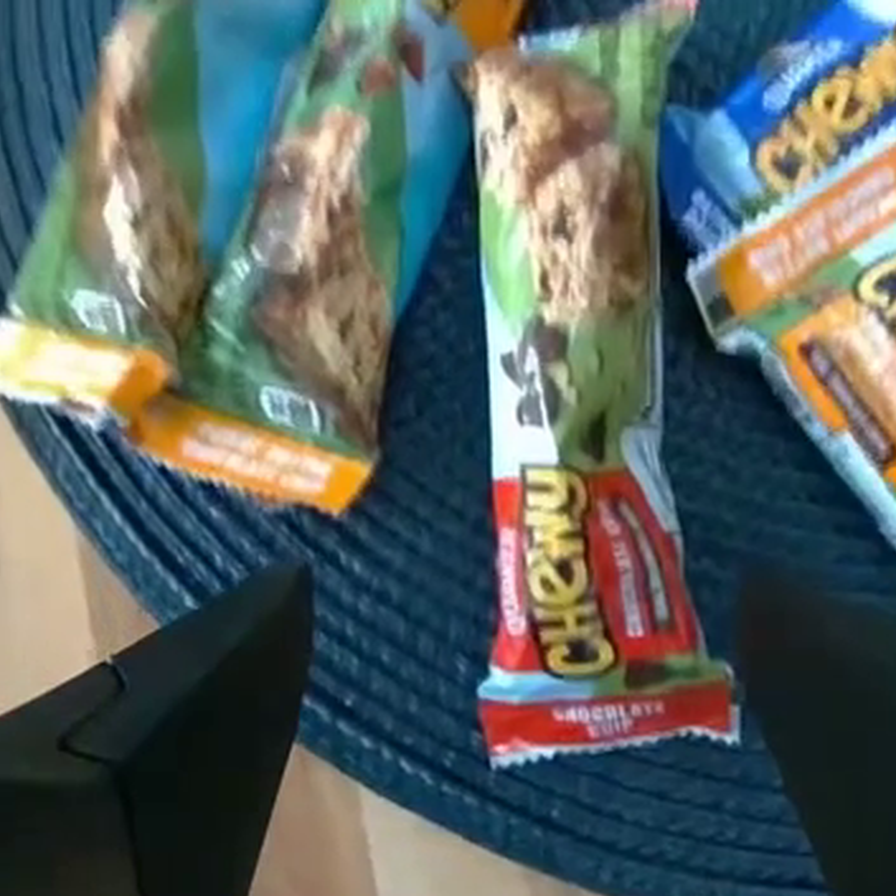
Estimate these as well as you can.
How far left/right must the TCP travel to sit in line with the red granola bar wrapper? Right by 11 mm.
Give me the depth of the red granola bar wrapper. Approximately 125 mm.
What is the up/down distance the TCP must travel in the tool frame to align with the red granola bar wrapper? Down by 19 mm.
